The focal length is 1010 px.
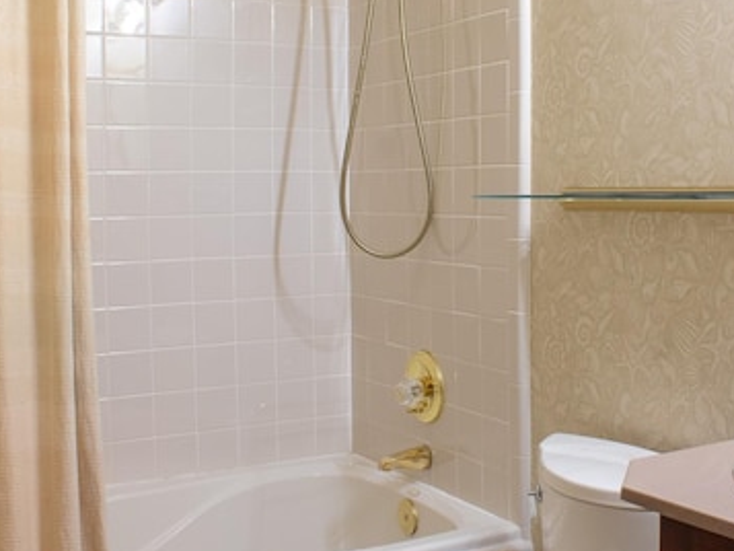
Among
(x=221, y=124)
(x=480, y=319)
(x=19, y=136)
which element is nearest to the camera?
(x=19, y=136)

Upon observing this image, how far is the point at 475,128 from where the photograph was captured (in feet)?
7.59

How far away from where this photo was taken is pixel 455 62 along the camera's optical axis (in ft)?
7.82

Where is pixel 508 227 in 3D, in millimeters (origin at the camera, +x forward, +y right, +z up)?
(2204, 313, 106)

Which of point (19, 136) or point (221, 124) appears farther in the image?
point (221, 124)

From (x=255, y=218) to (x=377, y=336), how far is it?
46 cm

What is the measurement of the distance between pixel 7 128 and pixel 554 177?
1.06 meters

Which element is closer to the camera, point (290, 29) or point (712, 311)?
point (712, 311)

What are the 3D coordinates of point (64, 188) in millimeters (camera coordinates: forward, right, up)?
(1670, -481, 141)

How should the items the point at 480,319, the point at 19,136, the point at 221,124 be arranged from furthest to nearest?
the point at 221,124, the point at 480,319, the point at 19,136

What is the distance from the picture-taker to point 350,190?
2879 mm

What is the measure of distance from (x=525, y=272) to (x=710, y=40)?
680mm

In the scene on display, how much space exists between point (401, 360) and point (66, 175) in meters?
1.22

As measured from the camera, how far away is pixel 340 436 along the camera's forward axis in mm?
2954

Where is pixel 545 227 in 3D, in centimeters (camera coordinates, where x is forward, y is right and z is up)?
(212, 38, 10)

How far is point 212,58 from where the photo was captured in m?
2.71

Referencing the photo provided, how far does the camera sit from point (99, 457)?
1734 mm

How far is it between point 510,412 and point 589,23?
856 mm

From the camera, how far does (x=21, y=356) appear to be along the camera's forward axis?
166 cm

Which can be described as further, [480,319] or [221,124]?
[221,124]

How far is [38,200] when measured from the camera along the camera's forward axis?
1675 millimetres

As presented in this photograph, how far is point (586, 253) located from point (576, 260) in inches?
1.4

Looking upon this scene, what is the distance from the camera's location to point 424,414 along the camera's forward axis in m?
2.54
